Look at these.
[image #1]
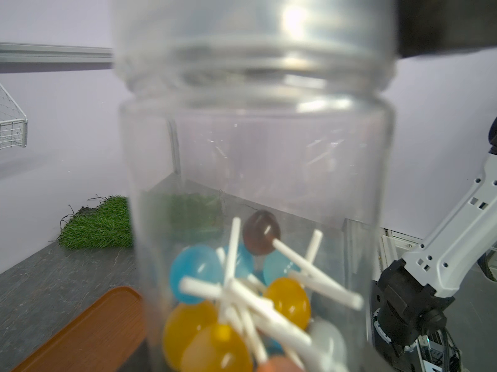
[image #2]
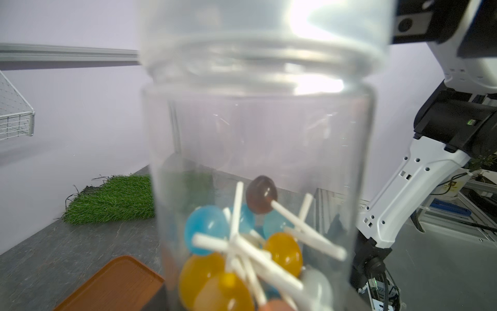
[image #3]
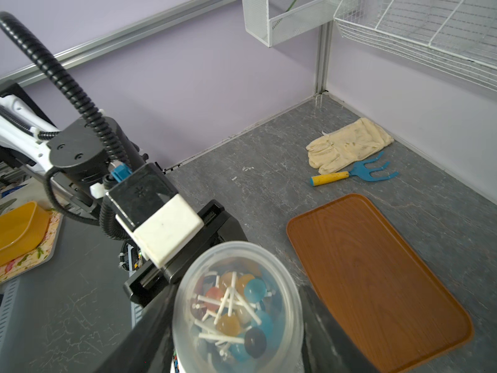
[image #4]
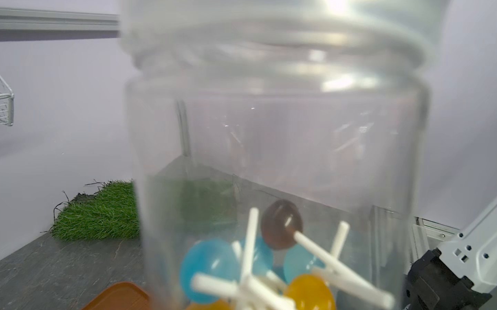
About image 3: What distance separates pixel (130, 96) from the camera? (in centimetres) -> Approx. 58.4 cm
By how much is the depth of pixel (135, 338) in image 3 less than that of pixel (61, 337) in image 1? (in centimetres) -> 28.4 cm
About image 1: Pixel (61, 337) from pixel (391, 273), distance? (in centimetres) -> Approx. 54.2 cm
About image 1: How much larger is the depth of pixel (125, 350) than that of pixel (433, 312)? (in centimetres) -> Approx. 4.9 cm
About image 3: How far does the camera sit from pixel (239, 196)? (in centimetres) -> Approx. 62.9 cm
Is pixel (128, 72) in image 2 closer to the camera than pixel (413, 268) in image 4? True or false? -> False
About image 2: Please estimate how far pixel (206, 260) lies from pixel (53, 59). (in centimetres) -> Approx. 61.8 cm
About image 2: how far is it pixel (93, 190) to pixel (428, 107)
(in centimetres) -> Approx. 83.2 cm
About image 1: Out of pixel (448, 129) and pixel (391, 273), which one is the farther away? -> Pixel (448, 129)
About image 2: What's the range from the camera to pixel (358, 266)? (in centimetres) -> Approx. 32.5 cm
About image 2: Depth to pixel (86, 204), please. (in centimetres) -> Approx. 46.8 cm
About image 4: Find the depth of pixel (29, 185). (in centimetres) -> Approx. 52.4 cm
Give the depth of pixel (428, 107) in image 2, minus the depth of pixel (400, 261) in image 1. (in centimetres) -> -4.5 cm
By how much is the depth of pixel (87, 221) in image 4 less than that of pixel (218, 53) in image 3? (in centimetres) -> 11.7 cm
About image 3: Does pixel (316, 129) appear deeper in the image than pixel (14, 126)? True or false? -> True
